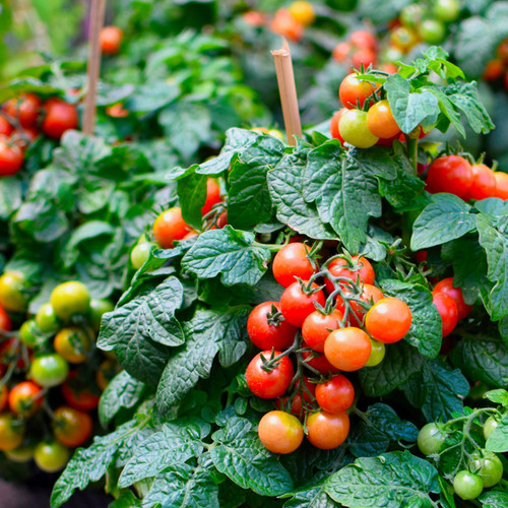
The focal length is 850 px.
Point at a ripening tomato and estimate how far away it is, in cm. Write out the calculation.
Position in the image: (269, 327)
Opposite edges: (253, 309), (287, 347)
Size in pixels = sqrt((287 - 253)^2 + (347 - 309)^2) = 51 px
Real size: about 2.9 cm
Depth = focal length * real size / size in pixels = 850 * 2.9 / 51 = 48.3 cm
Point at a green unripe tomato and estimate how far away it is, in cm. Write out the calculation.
Position in the image: (357, 129)
Opposite edges: (344, 113), (369, 147)
Size in pixels = sqrt((369 - 344)^2 + (147 - 113)^2) = 42 px
Real size: about 2.4 cm
Depth = focal length * real size / size in pixels = 850 * 2.4 / 42 = 48.6 cm
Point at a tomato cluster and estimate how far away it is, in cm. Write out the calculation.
Position in the image: (317, 345)
Opposite edges: (284, 451), (345, 256)
Size in pixels = sqrt((345 - 284)^2 + (451 - 256)^2) = 204 px
Real size: about 11.2 cm
Depth = focal length * real size / size in pixels = 850 * 11.2 / 204 = 46.7 cm
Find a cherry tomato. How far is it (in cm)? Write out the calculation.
Position in the image: (351, 271)
Opposite edges: (325, 278), (373, 268)
Size in pixels = sqrt((373 - 325)^2 + (278 - 268)^2) = 49 px
Real size: about 2.7 cm
Depth = focal length * real size / size in pixels = 850 * 2.7 / 49 = 46.8 cm
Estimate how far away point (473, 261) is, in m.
0.495
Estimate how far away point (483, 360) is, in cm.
50.2
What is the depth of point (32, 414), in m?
0.658
